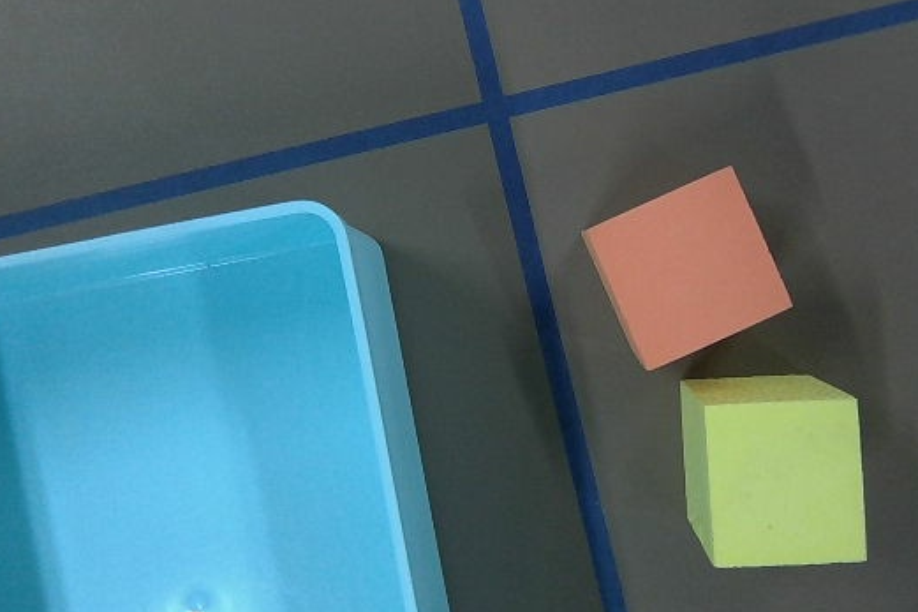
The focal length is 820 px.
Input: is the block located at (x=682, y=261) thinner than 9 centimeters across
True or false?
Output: true
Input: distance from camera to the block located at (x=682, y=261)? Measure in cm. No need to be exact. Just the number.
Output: 32
